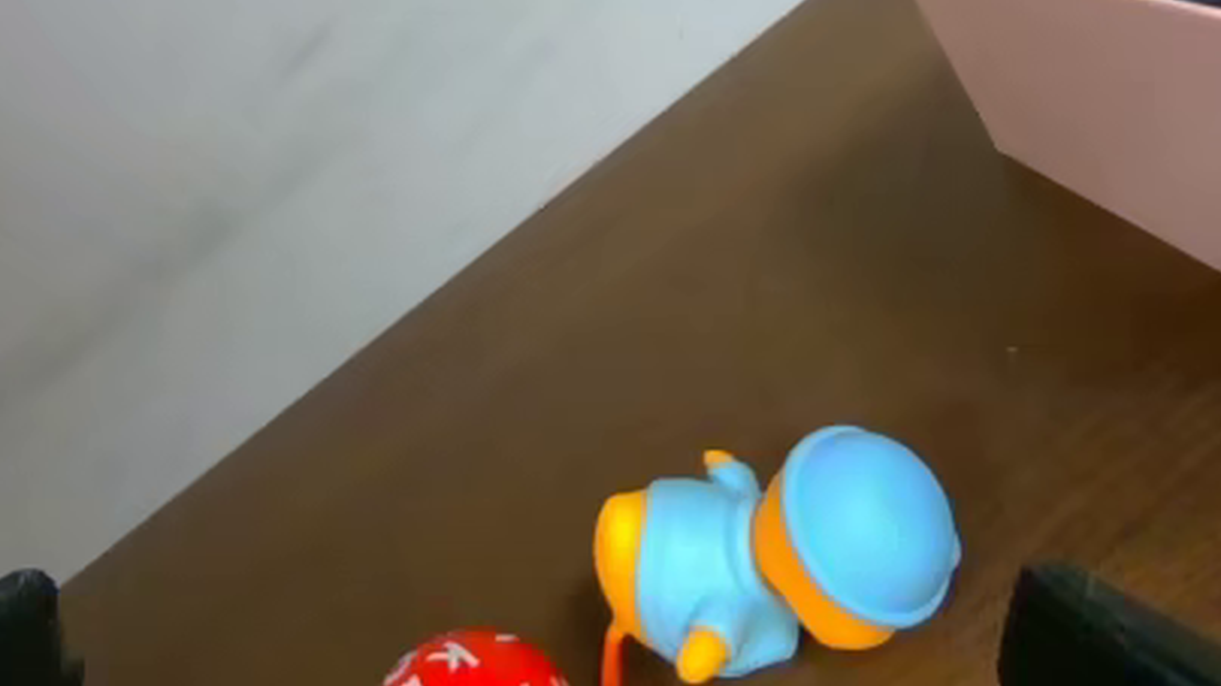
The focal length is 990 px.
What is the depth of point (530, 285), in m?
0.567
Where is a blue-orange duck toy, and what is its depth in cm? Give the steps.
Location: (735, 560)
Edge pixels: (604, 589), (950, 515)
Size in the image = sqrt((950 - 604)^2 + (589 - 515)^2) = 354 px
Actual size ≈ 10.1 cm
Distance from the camera = focal length * actual size / size in the image = 990 * 10.1 / 354 = 28.2 cm
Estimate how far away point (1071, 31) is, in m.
0.267
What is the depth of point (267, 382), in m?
0.659
